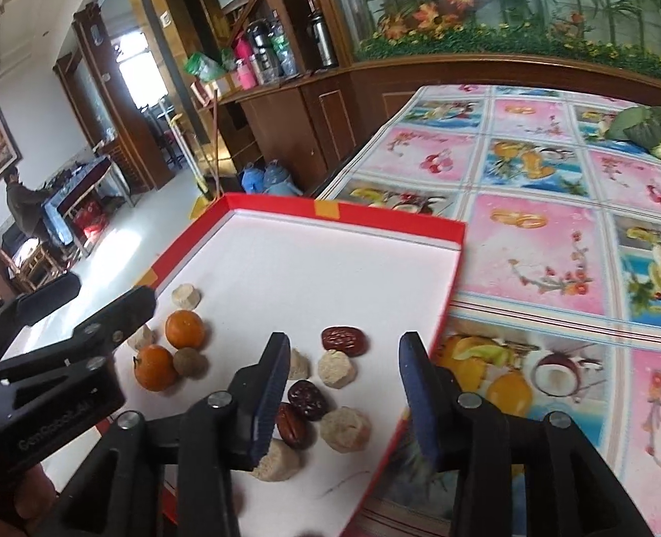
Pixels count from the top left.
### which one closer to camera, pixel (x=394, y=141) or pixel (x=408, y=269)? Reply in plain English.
Depth-wise, of pixel (x=394, y=141) and pixel (x=408, y=269), the nearer is pixel (x=408, y=269).

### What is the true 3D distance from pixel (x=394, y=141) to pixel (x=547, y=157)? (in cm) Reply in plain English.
The distance separating pixel (x=394, y=141) and pixel (x=547, y=157) is roughly 20.5 centimeters.

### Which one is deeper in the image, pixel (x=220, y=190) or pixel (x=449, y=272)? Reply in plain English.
Between pixel (x=220, y=190) and pixel (x=449, y=272), the one that lies farther from the camera is pixel (x=220, y=190).

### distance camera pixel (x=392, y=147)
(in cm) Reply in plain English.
Pixel (x=392, y=147) has a depth from the camera of 38.6 centimeters.

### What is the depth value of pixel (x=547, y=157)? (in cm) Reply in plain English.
Relative to the camera, pixel (x=547, y=157) sits at a depth of 29.5 centimeters.

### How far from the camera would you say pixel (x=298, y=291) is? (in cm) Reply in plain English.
The depth of pixel (x=298, y=291) is 24.0 centimeters.

